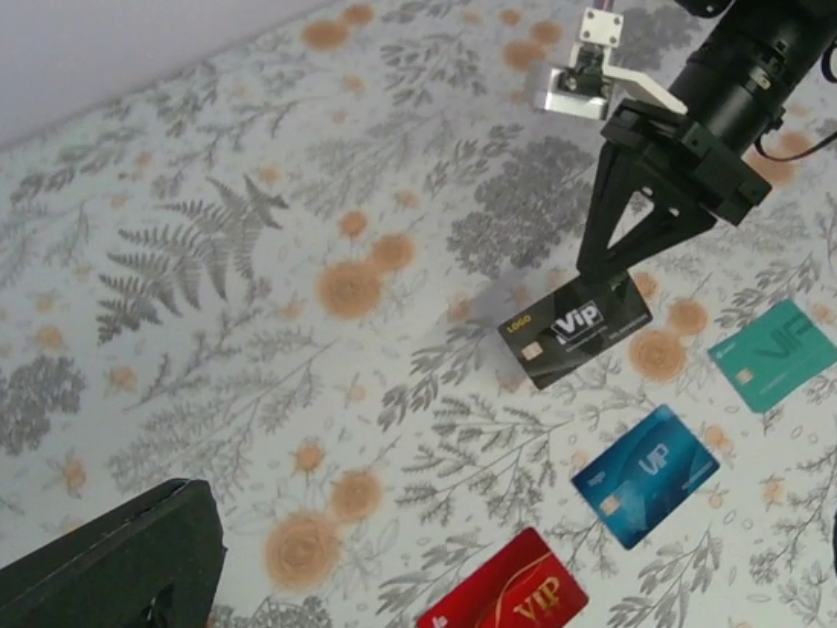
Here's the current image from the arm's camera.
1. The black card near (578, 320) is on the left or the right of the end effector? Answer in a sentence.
The lateral correction needed for the black card near (578, 320) is to the right.
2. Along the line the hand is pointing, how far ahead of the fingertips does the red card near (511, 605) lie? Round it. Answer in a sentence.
The along-axis distance from the fingertips to the red card near (511, 605) works out to 7 inches.
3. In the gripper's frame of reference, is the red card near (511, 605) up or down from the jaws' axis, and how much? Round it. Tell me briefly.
It's 10 inches down in the gripper's frame.
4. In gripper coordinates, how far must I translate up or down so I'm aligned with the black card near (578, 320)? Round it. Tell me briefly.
Go 5 inches down.
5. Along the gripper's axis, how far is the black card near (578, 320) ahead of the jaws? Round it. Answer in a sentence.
The remaining forward travel before the fingers are even with the black card near (578, 320) is 11 inches.
